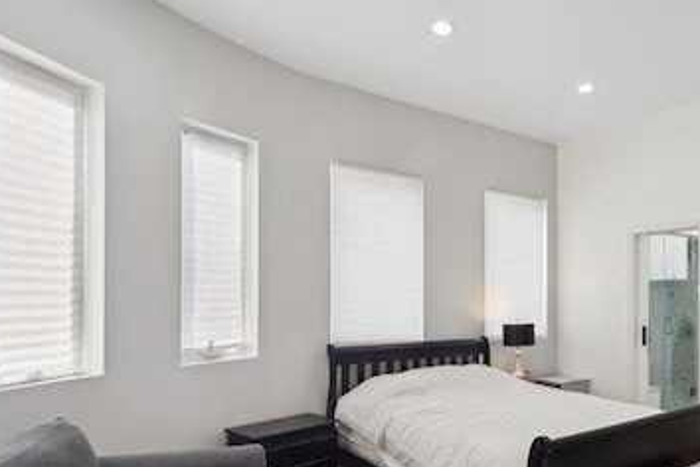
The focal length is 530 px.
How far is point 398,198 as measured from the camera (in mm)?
4378

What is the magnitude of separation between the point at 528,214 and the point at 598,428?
3.06 m

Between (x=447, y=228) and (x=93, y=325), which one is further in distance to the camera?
(x=447, y=228)

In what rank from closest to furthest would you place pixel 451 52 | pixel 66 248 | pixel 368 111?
pixel 66 248 → pixel 451 52 → pixel 368 111

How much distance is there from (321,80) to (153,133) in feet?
4.42

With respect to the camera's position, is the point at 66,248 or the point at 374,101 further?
the point at 374,101

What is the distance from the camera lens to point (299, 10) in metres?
3.21

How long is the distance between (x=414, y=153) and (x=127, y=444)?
9.51ft

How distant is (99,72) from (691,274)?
4758 mm

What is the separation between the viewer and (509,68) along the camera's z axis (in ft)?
12.1

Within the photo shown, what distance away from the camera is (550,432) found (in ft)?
8.22

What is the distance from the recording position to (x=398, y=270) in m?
4.29

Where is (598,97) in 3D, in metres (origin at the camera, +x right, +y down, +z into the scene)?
(2.00, -1.08, 4.06)

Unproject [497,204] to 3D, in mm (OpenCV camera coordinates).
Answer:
(1428, -268, 4921)

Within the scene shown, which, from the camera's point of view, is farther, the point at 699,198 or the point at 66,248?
the point at 699,198

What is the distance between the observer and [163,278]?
322cm

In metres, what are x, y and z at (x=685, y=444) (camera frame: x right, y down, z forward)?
(1.79, 1.12, 2.43)

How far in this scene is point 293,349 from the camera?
3.76 metres

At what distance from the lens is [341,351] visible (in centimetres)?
385

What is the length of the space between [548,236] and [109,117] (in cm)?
386

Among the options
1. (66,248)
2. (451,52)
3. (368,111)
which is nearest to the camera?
(66,248)

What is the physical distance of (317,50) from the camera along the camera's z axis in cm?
366

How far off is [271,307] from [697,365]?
3.60 m
